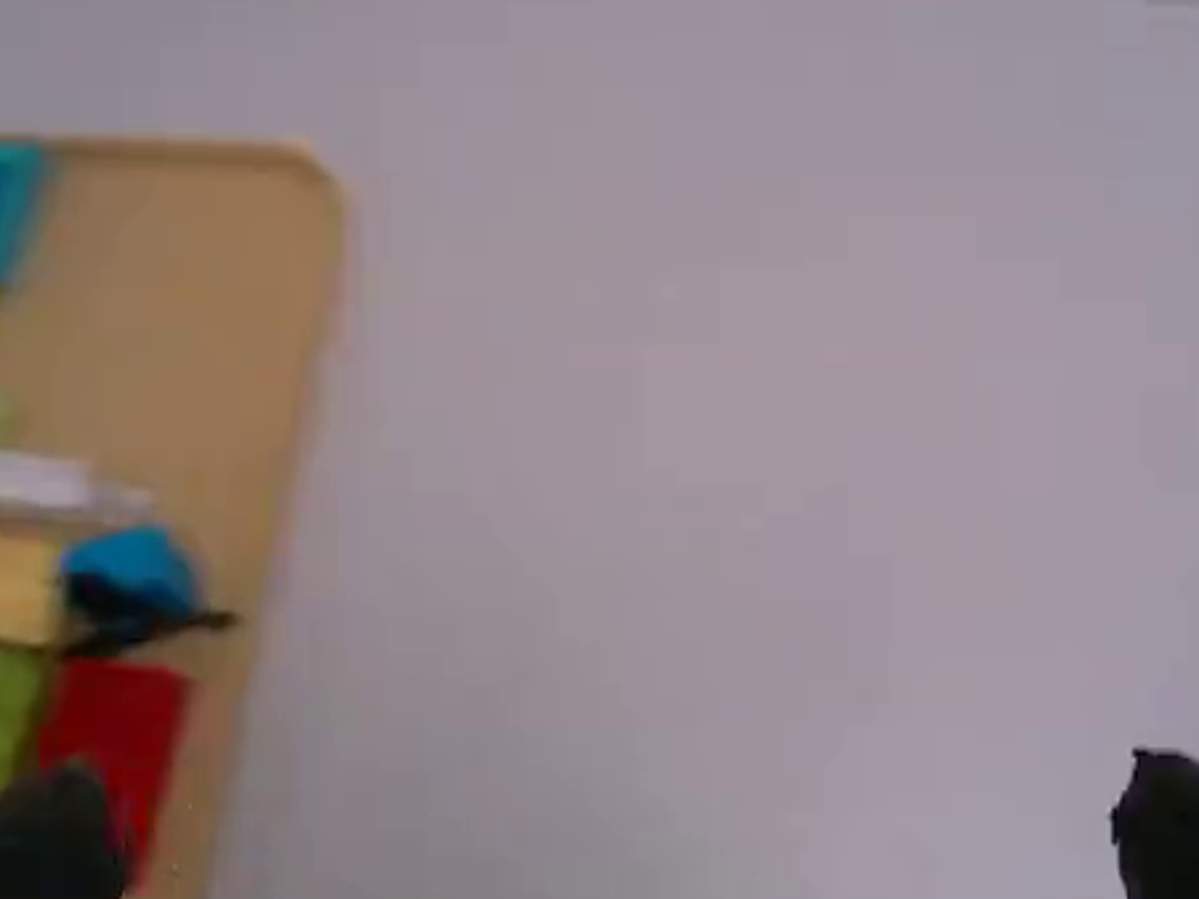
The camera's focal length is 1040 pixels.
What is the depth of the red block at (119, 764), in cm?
30.1
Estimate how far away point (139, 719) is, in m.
0.313
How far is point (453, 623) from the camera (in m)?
0.345
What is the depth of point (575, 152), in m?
0.419
